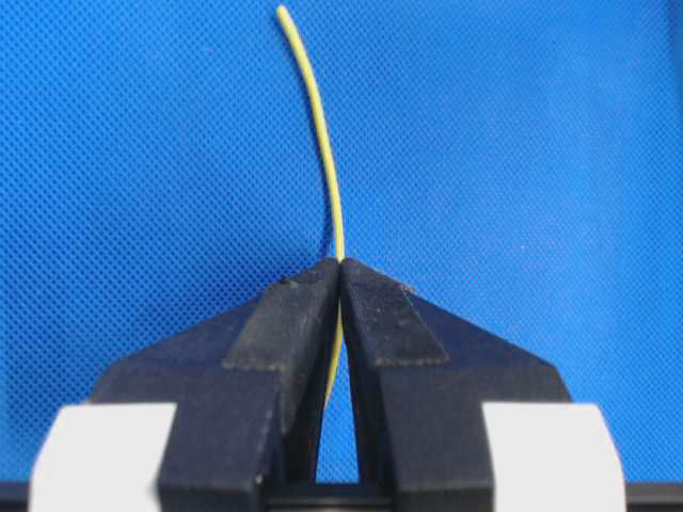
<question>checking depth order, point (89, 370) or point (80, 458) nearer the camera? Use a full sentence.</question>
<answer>Looking at point (89, 370) and point (80, 458), the camera sits closer to point (80, 458).</answer>
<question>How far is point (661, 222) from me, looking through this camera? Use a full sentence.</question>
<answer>The distance from the camera to point (661, 222) is 21 cm.</answer>
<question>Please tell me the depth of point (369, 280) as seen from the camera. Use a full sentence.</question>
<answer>The z-distance from the camera to point (369, 280) is 13 cm.</answer>
